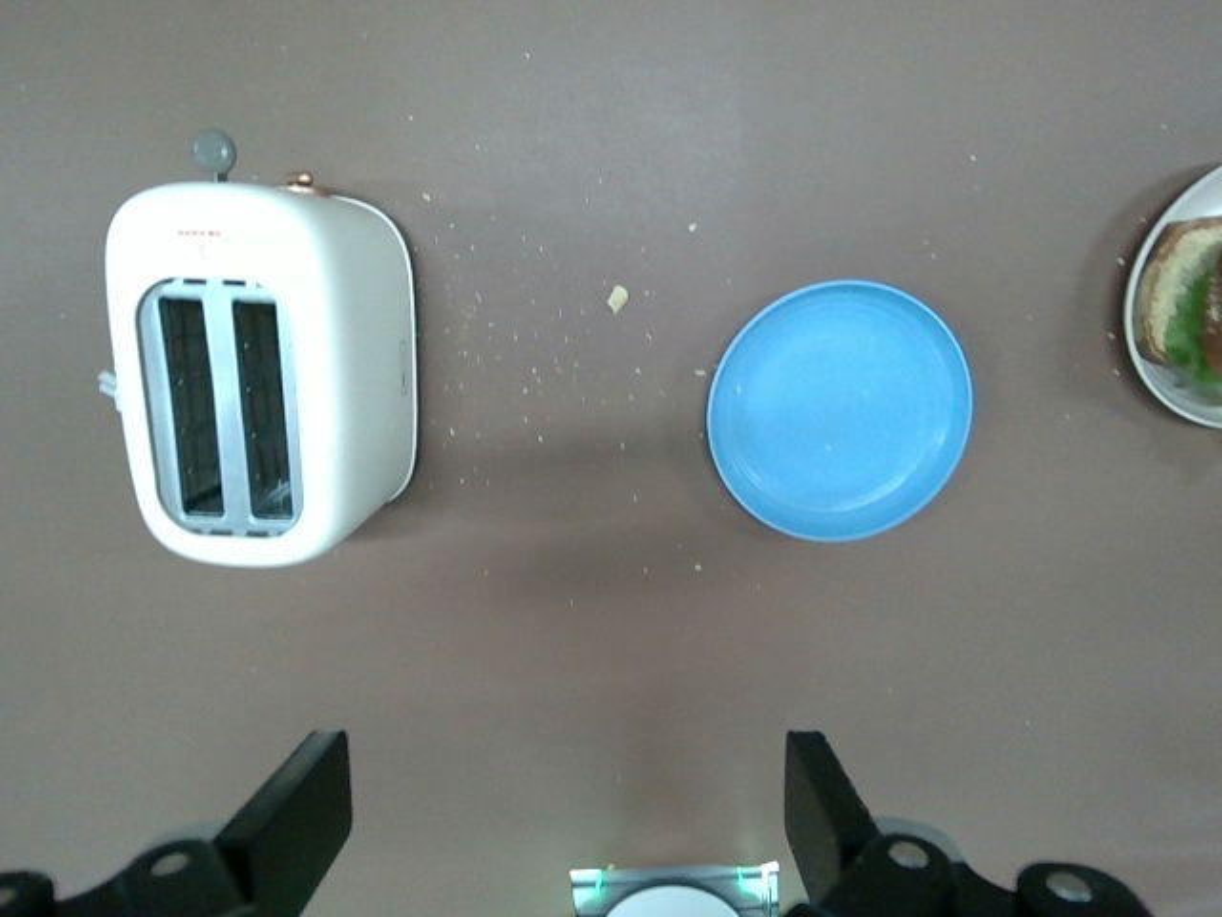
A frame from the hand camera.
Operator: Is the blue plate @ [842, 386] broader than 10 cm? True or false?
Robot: true
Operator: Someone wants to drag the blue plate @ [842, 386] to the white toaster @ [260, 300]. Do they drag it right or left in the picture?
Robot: left
